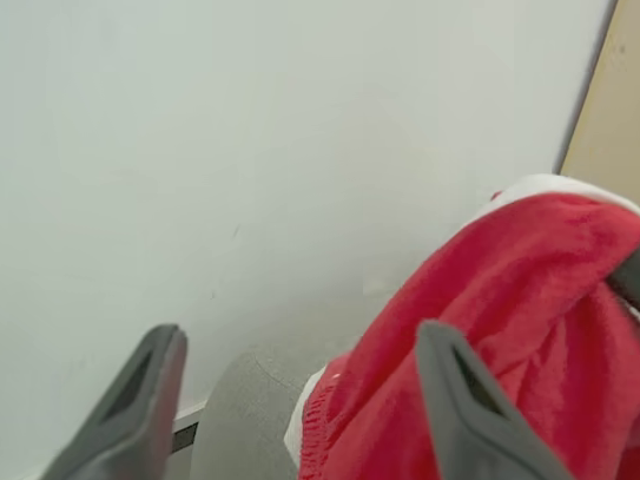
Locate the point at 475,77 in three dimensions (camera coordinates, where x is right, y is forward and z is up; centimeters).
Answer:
(29.9, 115.3, 31.0)

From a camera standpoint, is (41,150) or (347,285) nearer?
(41,150)

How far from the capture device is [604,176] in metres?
1.468

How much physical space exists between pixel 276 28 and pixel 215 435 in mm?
501

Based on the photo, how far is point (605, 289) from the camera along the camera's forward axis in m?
0.178

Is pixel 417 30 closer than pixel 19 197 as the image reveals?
No

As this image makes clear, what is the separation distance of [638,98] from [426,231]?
2.080 ft

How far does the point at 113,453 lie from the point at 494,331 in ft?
0.423

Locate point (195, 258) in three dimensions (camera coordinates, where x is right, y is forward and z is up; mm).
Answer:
(-167, 763, -27)

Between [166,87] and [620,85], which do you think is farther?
[620,85]

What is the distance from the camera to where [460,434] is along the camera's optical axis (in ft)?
0.266

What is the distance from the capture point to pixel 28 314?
604 mm

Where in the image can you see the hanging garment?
(389, 459)

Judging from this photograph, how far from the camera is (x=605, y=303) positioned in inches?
6.93

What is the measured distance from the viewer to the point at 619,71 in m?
1.405

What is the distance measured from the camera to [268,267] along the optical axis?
882 millimetres

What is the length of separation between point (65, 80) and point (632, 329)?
0.552 meters

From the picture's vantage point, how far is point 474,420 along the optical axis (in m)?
0.080
